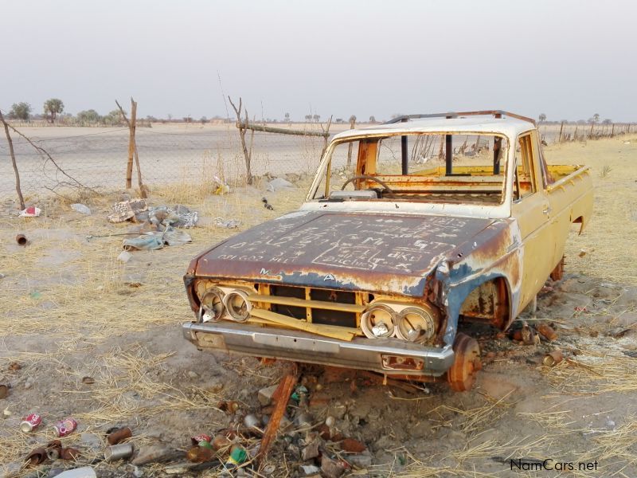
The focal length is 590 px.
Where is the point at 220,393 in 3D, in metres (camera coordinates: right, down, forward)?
(-0.67, 1.06, 4.05)

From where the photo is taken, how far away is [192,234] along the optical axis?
9195mm

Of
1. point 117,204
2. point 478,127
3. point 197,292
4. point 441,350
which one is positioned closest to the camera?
point 441,350

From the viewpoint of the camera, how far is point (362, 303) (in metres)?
3.14

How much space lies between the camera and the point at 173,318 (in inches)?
215

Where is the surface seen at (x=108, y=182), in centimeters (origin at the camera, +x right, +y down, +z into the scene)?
(-531, -142, 1498)

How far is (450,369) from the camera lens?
3195mm

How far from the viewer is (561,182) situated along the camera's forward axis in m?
5.07

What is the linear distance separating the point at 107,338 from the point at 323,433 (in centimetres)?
244

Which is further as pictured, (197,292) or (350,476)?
(197,292)

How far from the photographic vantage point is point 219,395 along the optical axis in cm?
403

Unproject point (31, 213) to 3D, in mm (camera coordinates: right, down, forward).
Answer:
(-4550, -398, 9383)

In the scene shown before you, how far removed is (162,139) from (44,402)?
33.2 metres

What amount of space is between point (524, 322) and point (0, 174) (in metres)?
15.6

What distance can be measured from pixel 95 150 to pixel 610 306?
24.0m

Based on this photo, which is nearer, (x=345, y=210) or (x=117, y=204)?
(x=345, y=210)

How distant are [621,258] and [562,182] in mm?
2552

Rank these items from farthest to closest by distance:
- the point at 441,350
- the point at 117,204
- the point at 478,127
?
the point at 117,204, the point at 478,127, the point at 441,350

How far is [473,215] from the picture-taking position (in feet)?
13.0

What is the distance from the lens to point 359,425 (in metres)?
3.58

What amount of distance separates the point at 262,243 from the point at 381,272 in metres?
0.94

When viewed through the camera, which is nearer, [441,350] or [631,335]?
[441,350]

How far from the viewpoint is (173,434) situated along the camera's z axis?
3574mm
